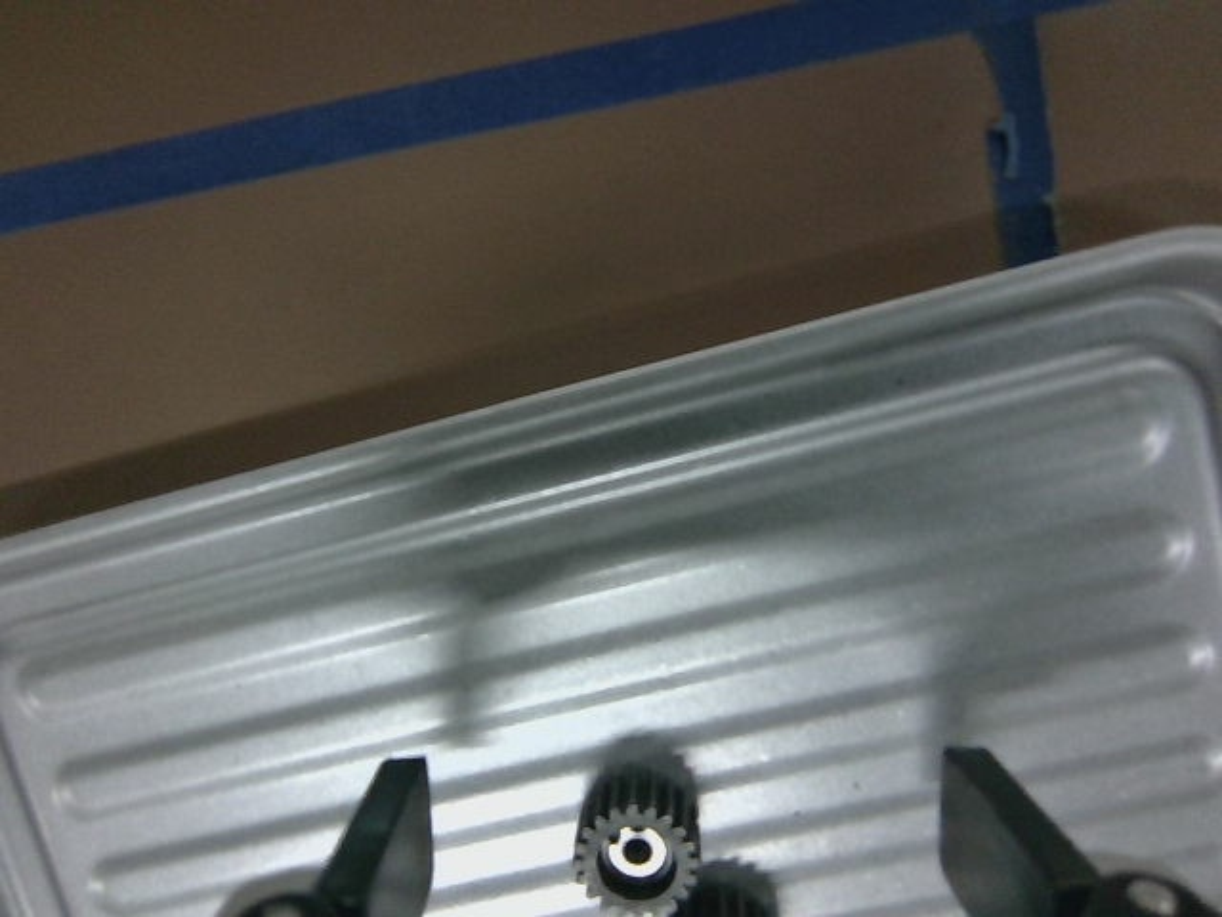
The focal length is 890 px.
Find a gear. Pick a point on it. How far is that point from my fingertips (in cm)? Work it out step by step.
Where the fingertips would meet: pixel (680, 778), depth ≈ 16.0 cm
Gear: pixel (638, 841), depth ≈ 15.3 cm
Ahead = object depth - fingertip depth = 15.3 - 16.0 = -0.7 cm
Right of the fingertips ≈ -0.8 cm
Down from the fingertips ≈ 0.8 cm
Distance = √(ahead² + right² + down²) = √((-0.7)² + (-0.8)² + 0.8²) = 1.3 cm
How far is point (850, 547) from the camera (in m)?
0.154
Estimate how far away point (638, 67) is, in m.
0.147
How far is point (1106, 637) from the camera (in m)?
0.153
